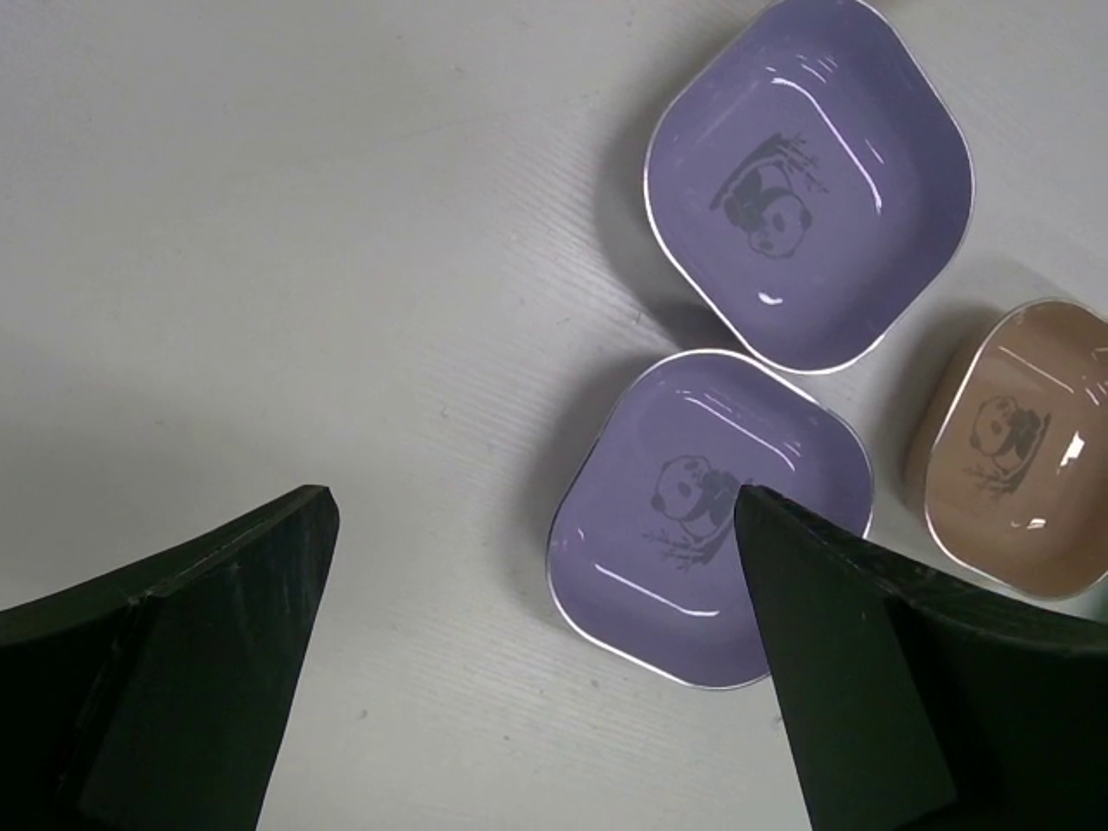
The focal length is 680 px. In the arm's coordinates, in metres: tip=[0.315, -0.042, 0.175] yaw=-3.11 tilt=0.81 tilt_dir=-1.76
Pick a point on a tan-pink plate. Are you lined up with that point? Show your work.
Tan-pink plate: pixel (1010, 449)
Spot straight below the gripper: (465, 426)
Error right in the picture ~ 0.302 m
Error up in the picture ~ -0.023 m
Picture right, in the arm's axes = (cos(yaw), sin(yaw)) = (cos(-3.11), sin(-3.11)) = (-1.000, -0.032)
Picture up, in the arm's axes = (-sin(yaw), cos(yaw)) = (0.032, -1.000)
Move = error right * picture right + error up * picture up = 0.302 * (-1.000, -0.032) + (-0.023) * (0.032, -1.000) = (-0.303, 0.013) m
Target = tip + move = (0.315, -0.042) + (-0.303, 0.013) = (0.012, -0.029) m
Distance to move = sqrt((-0.303)**2 + 0.013**2) = 0.303 m
Lined up (within 0.02 m)? 0.303 >= 0.02, so no
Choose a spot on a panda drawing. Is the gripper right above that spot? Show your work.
Panda drawing: pixel (695, 497)
Spot straight below the gripper: (465, 426)
Error right in the picture ~ 0.113 m
Error up in the picture ~ -0.040 m
Picture right, in the arm's axes = (cos(yaw), sin(yaw)) = (cos(-3.11), sin(-3.11)) = (-1.000, -0.032)
Picture up, in the arm's axes = (-sin(yaw), cos(yaw)) = (0.032, -1.000)
Move = error right * picture right + error up * picture up = 0.113 * (-1.000, -0.032) + (-0.040) * (0.032, -1.000) = (-0.114, 0.036) m
Target = tip + move = (0.315, -0.042) + (-0.114, 0.036) = (0.201, -0.006) m
Distance to move = sqrt((-0.114)**2 + 0.036**2) = 0.120 m
Lined up (within 0.02 m)? 0.120 >= 0.02, so no
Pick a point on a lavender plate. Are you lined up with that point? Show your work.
Lavender plate: pixel (644, 570)
Spot straight below the gripper: (465, 426)
Error right in the picture ~ 0.087 m
Error up in the picture ~ -0.075 m
Picture right, in the arm's axes = (cos(yaw), sin(yaw)) = (cos(-3.11), sin(-3.11)) = (-1.000, -0.032)
Picture up, in the arm's axes = (-sin(yaw), cos(yaw)) = (0.032, -1.000)
Move = error right * picture right + error up * picture up = 0.087 * (-1.000, -0.032) + (-0.075) * (0.032, -1.000) = (-0.089, 0.072) m
Target = tip + move = (0.315, -0.042) + (-0.089, 0.072) = (0.226, 0.030) m
Distance to move = sqrt((-0.089)**2 + 0.072**2) = 0.114 m
Lined up (within 0.02 m)? 0.114 >= 0.02, so no
